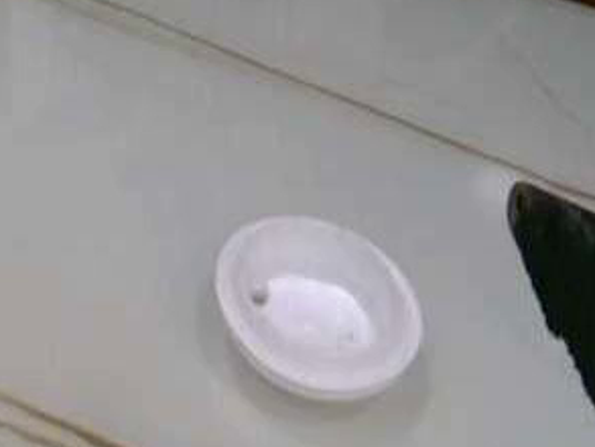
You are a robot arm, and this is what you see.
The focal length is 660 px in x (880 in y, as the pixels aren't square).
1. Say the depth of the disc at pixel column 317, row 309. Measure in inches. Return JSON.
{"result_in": 13.1}
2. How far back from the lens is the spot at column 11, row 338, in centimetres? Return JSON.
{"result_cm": 28.7}
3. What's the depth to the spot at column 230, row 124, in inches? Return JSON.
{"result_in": 17.8}
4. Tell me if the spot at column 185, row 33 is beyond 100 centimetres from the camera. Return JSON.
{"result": false}
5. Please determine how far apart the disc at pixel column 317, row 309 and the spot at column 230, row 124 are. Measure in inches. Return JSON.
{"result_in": 6.2}
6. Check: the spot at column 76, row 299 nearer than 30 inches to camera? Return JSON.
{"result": true}
